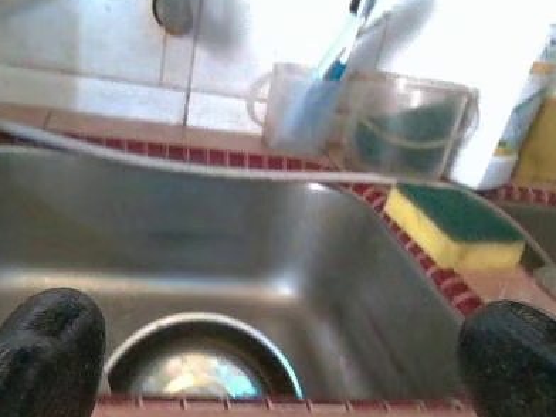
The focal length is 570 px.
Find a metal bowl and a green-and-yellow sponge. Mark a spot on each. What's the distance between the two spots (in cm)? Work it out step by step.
Metal bowl: at (197, 359), depth ~ 42.1 cm
Green-and-yellow sponge: at (451, 221), depth ~ 43.3 cm
Difference in the image plane ~ 21.6 cm
Depth difference = 43.3 - 42.1 = 1.2 cm
Total distance = sqrt(difference in the image plane**2 + depth difference**2) = sqrt(21.6**2 + 1.2**2) = 21.6 cm
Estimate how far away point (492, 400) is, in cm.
9.0
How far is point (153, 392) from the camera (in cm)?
41.0
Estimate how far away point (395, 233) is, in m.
0.472
